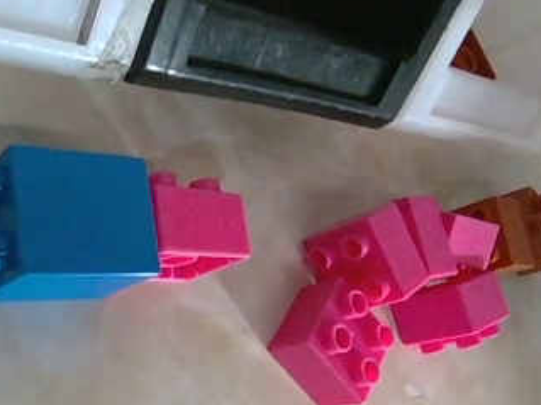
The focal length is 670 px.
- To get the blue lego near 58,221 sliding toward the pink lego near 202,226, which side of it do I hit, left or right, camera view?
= left
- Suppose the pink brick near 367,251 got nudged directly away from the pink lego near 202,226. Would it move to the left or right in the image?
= right
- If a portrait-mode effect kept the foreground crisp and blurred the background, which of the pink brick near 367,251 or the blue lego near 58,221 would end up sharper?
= the blue lego
